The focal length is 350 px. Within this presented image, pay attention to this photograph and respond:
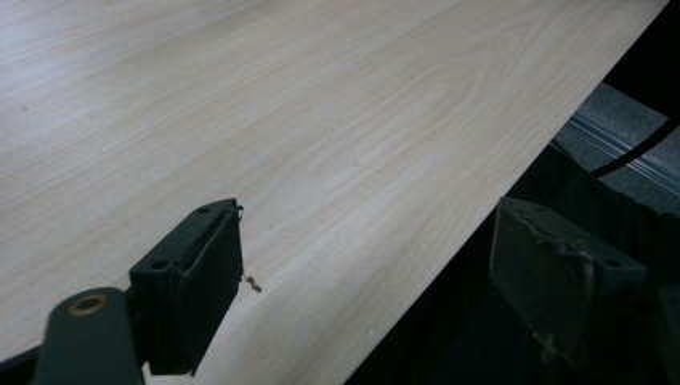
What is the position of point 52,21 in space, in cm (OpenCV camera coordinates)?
(-16.1, -9.6, 19.4)

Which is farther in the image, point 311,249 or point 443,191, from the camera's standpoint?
point 443,191

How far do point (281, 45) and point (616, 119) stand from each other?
1431 millimetres

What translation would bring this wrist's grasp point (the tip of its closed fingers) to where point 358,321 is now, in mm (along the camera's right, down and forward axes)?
(-3, 38, 10)

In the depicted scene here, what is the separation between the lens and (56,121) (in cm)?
15.7

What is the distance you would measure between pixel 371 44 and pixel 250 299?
0.165 meters

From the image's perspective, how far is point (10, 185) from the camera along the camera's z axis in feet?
0.452

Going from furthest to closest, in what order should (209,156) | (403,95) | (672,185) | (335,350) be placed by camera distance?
(672,185) > (403,95) > (209,156) > (335,350)

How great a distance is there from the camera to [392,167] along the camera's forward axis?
0.163m

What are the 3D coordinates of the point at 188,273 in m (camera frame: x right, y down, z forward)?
(-0.029, 0.016, 0.067)

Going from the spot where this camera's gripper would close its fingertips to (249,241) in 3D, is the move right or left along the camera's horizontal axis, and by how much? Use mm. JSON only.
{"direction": "left", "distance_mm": 45}

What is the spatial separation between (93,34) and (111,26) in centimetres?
1.1

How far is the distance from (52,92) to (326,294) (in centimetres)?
16.3

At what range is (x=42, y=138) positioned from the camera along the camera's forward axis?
15.1cm

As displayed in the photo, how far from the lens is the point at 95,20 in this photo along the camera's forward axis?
198mm

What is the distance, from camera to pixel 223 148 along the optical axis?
0.158 meters

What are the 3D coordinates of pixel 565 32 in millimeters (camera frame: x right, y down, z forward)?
(160, -114, 245)

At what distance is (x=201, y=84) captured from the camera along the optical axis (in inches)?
7.05

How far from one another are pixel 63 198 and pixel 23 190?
1.6cm

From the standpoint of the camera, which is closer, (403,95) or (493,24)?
(403,95)

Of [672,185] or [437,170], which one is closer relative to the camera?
[437,170]

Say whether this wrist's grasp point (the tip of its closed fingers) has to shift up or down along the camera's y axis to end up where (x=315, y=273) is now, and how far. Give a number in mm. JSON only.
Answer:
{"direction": "down", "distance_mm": 23}

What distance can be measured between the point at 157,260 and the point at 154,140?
0.359 feet

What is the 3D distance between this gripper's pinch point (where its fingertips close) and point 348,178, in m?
0.046

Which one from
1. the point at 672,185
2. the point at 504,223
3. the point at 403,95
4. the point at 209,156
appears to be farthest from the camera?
the point at 672,185

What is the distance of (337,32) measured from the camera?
21.5 cm

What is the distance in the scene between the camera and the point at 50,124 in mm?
156
